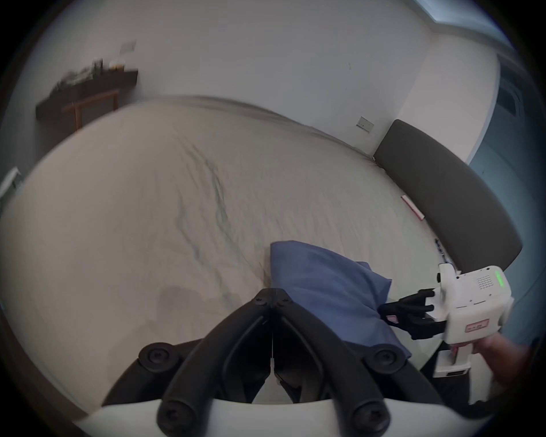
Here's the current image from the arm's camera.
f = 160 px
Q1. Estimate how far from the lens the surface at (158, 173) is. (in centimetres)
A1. 27.3

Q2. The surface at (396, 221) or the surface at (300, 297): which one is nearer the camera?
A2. surface at (300, 297)

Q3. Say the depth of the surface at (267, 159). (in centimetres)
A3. 46.5

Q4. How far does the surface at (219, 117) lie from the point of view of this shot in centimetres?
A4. 65.3

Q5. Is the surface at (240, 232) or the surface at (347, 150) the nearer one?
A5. surface at (240, 232)

